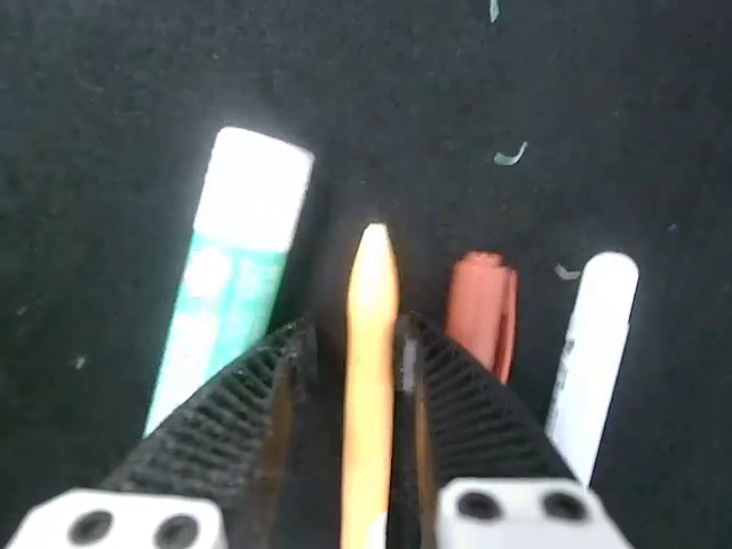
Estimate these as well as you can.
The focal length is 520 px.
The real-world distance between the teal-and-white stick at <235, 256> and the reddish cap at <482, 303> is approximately fifty-six millimetres.
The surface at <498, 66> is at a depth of one hundred seventeen millimetres.
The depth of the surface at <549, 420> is one hundred twenty-seven millimetres.
